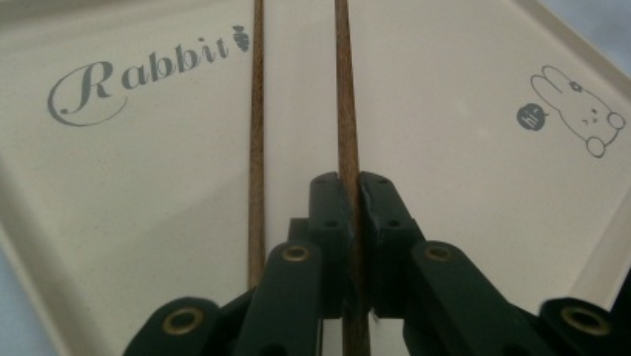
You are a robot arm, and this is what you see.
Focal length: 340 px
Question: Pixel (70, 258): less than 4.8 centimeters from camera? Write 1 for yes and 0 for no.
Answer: 0

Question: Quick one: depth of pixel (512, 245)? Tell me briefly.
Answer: About 17 centimeters from the camera.

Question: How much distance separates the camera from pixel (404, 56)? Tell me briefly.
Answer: Roughly 21 centimeters.

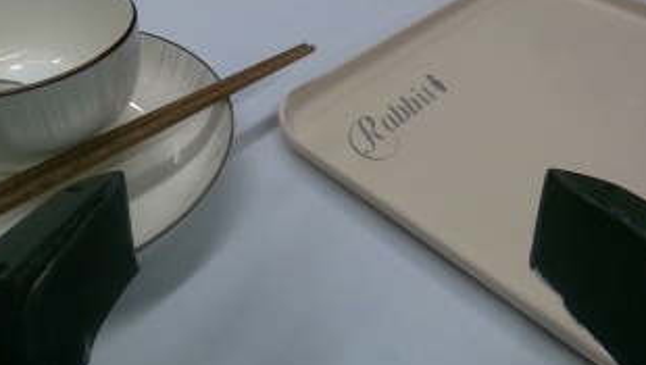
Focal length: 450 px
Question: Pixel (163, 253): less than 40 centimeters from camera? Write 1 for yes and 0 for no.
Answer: 1

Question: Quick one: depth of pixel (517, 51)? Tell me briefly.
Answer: About 36 centimeters from the camera.

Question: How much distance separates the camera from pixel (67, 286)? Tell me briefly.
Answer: Roughly 7 centimeters.

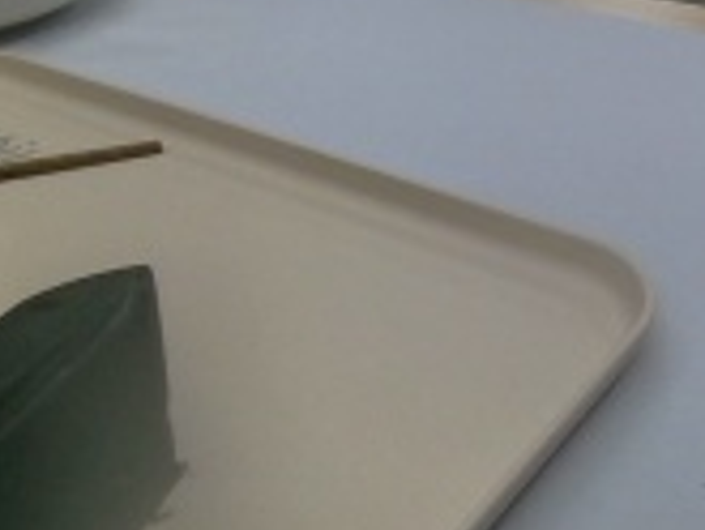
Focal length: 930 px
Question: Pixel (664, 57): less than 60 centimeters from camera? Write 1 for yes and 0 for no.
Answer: 1

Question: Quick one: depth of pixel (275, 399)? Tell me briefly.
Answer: About 25 centimeters from the camera.

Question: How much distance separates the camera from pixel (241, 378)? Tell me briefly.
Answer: Roughly 26 centimeters.

